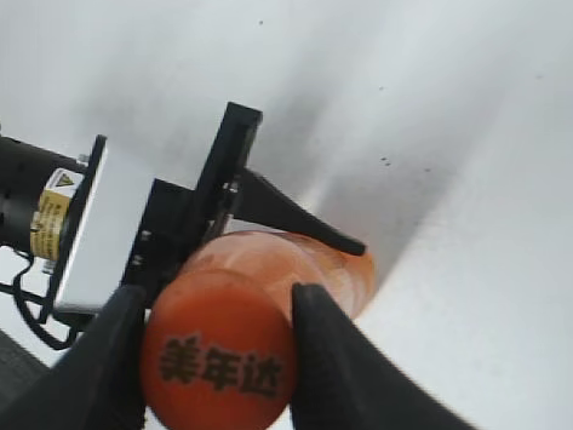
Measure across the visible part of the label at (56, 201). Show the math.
Physical span ≈ 4.5 cm
Opposite edges: (40, 255), (67, 170)
Span in the image = √((67 − 40)² + (255 − 170)²) = 89 px
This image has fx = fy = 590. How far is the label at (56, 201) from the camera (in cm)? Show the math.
Depth = focal length × physical span ÷ span in the image = 590 × 4.5 ÷ 89 = 29.8 cm
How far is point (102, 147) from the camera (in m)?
0.224
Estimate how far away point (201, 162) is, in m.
0.425
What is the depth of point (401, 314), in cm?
37.4
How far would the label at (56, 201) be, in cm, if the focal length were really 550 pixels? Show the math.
Depth = focal length × physical span ÷ span in the image = 550 × 4.5 ÷ 89 = 27.8 cm
